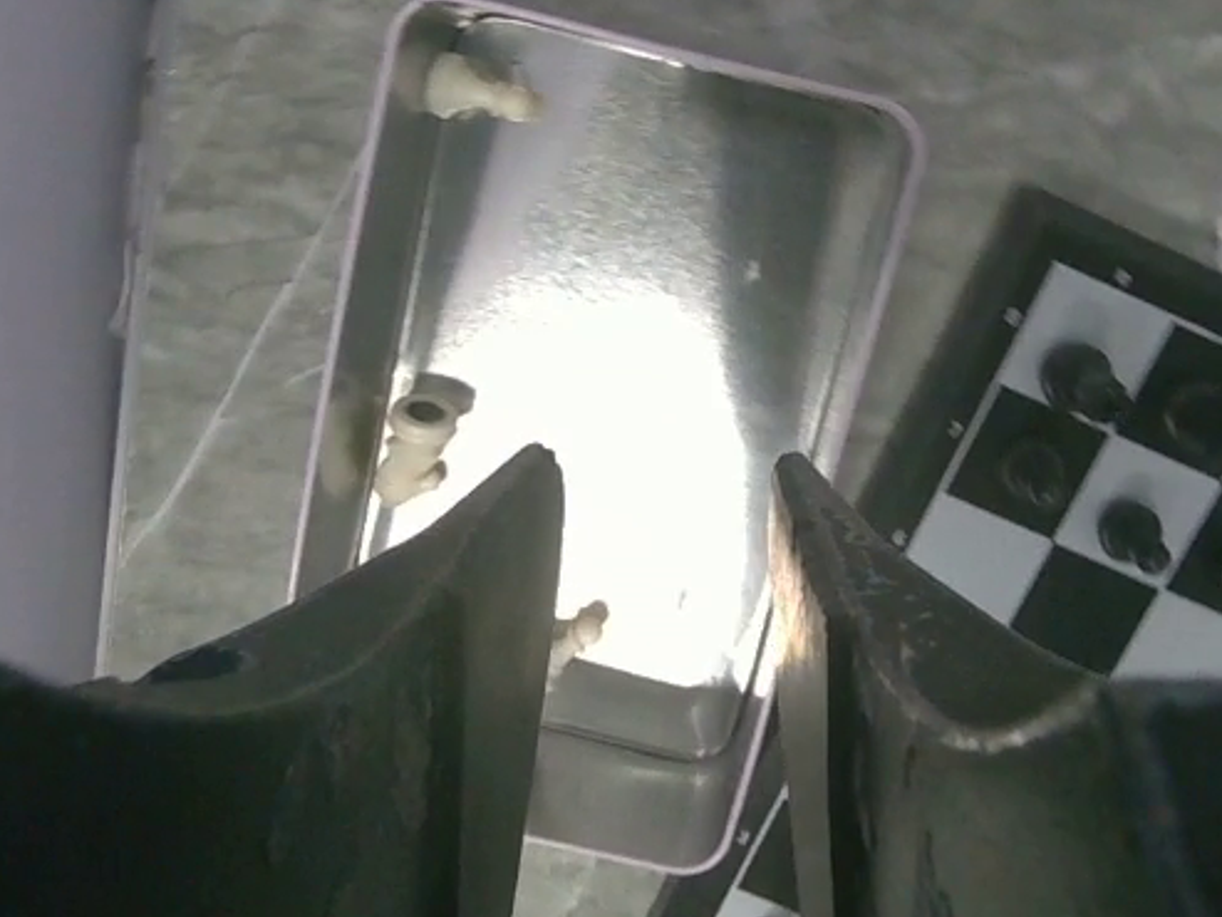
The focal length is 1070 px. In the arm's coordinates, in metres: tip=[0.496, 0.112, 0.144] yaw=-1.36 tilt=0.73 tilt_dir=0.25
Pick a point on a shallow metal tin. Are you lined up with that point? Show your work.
Shallow metal tin: at (620, 256)
Going straight down, the gripper lands at: (706, 323)
Error right in the image ≈ -0.023 m
Error up in the image ≈ 0.018 m
Image right, in the arm's axes = (cos(yaw), sin(yaw)) = (cos(-1.36), sin(-1.36)) = (0.209, -0.978)
Image up, in the arm's axes = (-sin(yaw), cos(yaw)) = (0.978, 0.209)
Move = error right * image right + error up * image up = -0.023 * (0.209, -0.978) + 0.018 * (0.978, 0.209) = (0.013, 0.026) m
Goal = tip + move = (0.496, 0.112) + (0.013, 0.026) = (0.509, 0.138) m
Distance to move = sqrt(0.013^2 + 0.026^2) = 0.029 m
Lined up (within 0.02 m)? 0.029 >= 0.02, so no
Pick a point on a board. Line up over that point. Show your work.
Board: at (1210, 491)
Going straight down, the gripper lands at: (706, 323)
Error right in the image ≈ 0.127 m
Error up in the image ≈ -0.038 m
Image right, in the arm's axes = (cos(yaw), sin(yaw)) = (cos(-1.36), sin(-1.36)) = (0.209, -0.978)
Image up, in the arm's axes = (-sin(yaw), cos(yaw)) = (0.978, 0.209)
Move = error right * image right + error up * image up = 0.127 * (0.209, -0.978) + (-0.038) * (0.978, 0.209) = (-0.011, -0.132) m
Goal = tip + move = (0.496, 0.112) + (-0.011, -0.132) = (0.485, -0.020) m
Distance to move = sqrt((-0.011)^2 + (-0.132)^2) = 0.132 m
Lined up to begin with (within 0.02 m)? 0.132 >= 0.02, so no
